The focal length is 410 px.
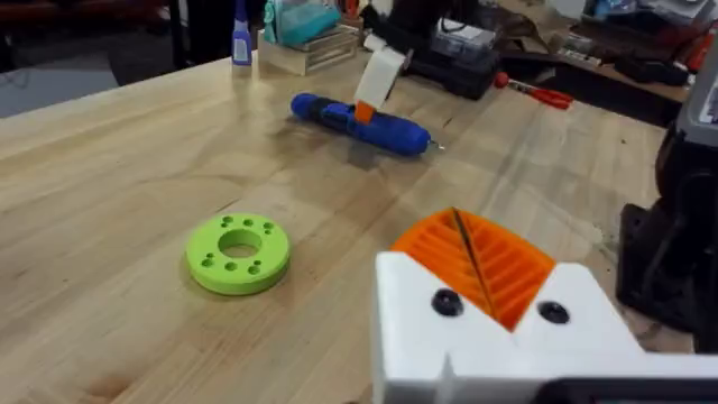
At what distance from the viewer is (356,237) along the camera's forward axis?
42.3cm

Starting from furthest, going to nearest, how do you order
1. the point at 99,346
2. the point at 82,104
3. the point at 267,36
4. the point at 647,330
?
the point at 267,36 → the point at 82,104 → the point at 647,330 → the point at 99,346

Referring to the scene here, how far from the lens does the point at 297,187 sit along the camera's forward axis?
478 mm

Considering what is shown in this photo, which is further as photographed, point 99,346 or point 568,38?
point 568,38

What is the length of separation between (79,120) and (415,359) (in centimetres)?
58.7

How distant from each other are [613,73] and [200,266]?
1.360 meters

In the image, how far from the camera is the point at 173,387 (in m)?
0.275

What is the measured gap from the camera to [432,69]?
793mm

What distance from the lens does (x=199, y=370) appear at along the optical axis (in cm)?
28.7

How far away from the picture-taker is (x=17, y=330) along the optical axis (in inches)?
11.45

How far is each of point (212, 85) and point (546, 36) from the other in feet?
3.719

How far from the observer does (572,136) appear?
2.338ft

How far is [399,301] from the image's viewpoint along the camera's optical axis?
4.27 inches

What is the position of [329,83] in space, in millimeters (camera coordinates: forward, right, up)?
(747, -49, 224)

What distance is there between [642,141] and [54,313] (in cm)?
88.2

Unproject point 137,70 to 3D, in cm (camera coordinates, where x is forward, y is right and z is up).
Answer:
(249.4, -133.4, 83.0)

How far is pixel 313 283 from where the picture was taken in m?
0.366

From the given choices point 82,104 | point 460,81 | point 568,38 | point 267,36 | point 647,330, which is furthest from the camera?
point 568,38

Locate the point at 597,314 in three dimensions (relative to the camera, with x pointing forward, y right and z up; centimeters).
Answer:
(10.7, 6.3, -2.8)

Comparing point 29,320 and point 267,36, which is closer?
point 29,320

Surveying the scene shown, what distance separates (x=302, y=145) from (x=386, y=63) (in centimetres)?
16.1

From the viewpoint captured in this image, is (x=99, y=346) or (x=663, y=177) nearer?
(x=99, y=346)

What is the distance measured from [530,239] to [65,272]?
0.455m
